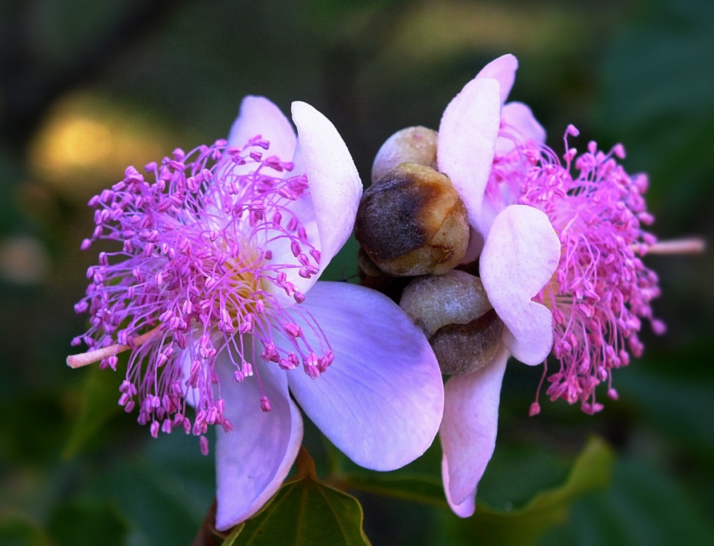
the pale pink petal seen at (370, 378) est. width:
1.9 cm.
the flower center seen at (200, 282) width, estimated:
2.8 cm.
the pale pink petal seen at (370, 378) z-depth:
12.0 cm.
